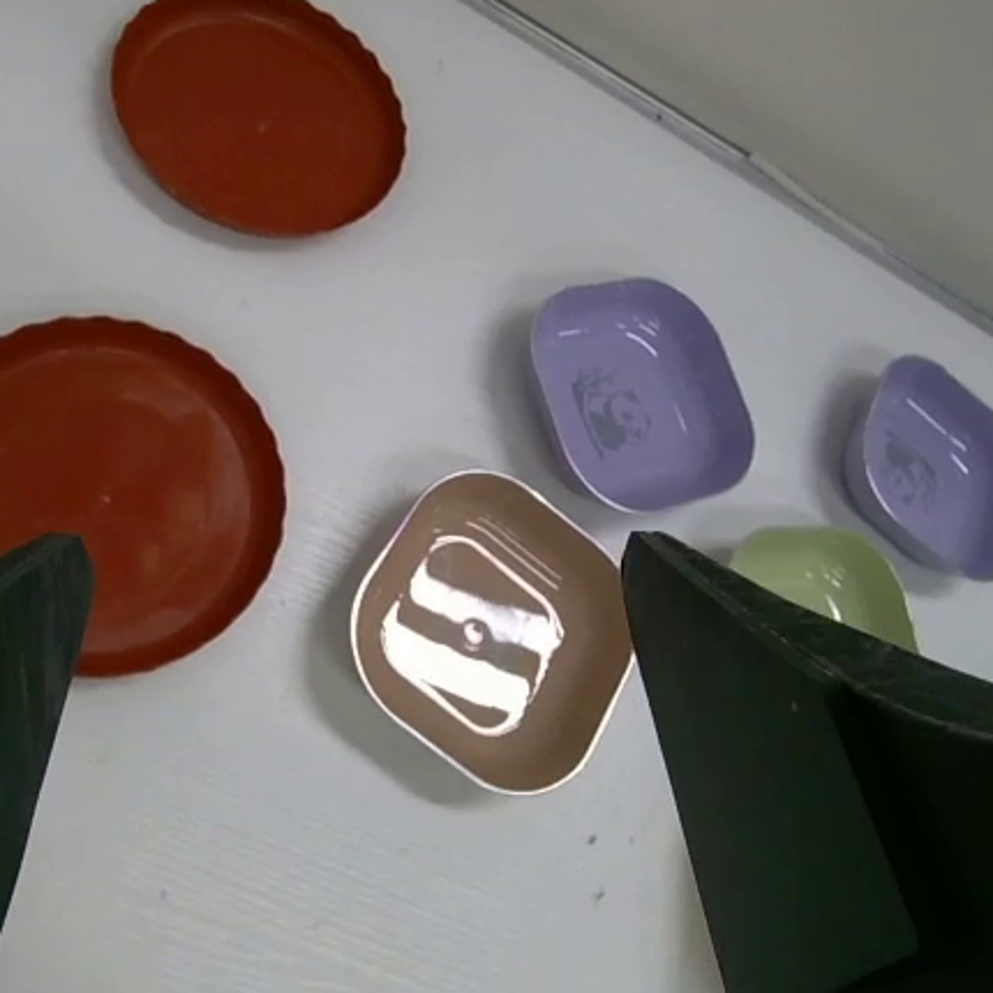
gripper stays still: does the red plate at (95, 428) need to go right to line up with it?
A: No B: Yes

B

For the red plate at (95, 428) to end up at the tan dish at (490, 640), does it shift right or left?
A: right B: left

A

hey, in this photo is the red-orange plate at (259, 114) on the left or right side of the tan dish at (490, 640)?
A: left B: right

A

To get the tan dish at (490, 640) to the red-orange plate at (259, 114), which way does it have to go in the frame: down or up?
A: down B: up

B

